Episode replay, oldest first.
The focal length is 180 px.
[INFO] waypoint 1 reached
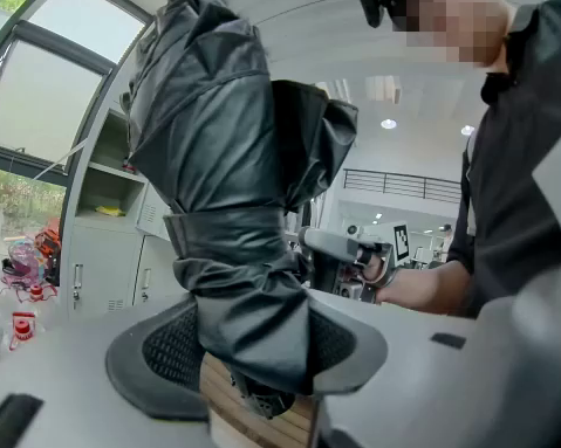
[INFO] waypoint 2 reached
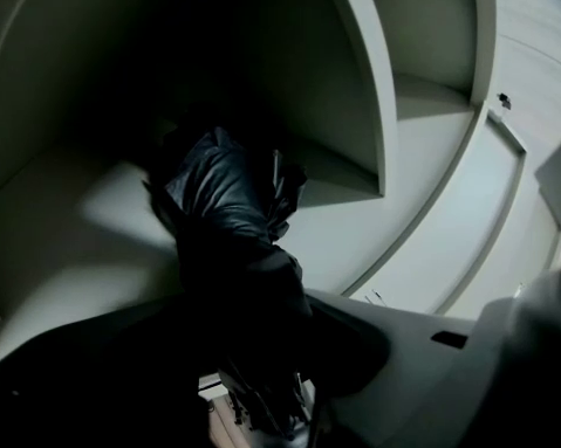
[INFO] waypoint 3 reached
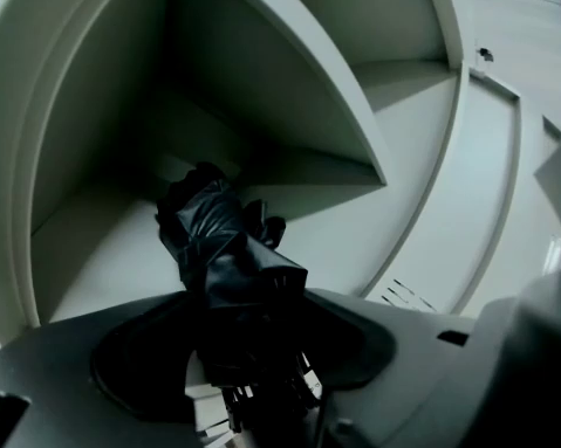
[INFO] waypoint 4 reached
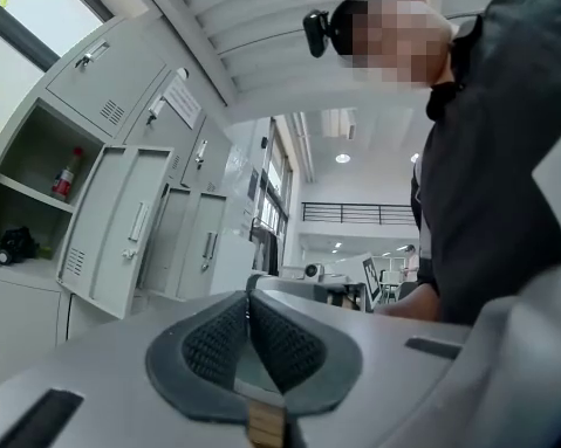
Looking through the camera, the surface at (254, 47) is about 118.0 cm away.
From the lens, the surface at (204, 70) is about 125.8 cm away.
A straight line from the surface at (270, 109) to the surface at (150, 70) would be 151.2 cm long.
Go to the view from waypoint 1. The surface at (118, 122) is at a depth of 47.7 cm.
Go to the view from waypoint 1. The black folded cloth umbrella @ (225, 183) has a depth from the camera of 8.4 cm.
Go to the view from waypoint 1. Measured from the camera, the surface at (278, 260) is 10.0 cm away.
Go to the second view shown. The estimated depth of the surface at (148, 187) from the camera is 16.5 cm.
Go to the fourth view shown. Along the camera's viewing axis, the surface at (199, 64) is 117.8 cm out.
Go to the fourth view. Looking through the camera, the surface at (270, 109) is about 170.6 cm away.
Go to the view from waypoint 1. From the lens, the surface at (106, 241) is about 47.5 cm away.
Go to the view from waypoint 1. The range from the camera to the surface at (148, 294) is 66.3 cm.
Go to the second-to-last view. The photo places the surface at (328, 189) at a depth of 26.1 cm.
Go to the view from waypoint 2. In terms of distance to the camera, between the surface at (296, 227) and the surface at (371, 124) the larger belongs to the surface at (296, 227).
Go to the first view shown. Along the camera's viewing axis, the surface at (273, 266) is 9.7 cm out.
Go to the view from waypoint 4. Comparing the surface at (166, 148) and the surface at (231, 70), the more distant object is the surface at (231, 70).
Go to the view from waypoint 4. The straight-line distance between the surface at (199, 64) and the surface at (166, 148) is 162.7 cm.
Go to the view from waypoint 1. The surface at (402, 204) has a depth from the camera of 513.7 cm.
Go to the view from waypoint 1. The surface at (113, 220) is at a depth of 54.6 cm.
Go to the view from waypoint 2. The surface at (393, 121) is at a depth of 11.8 cm.
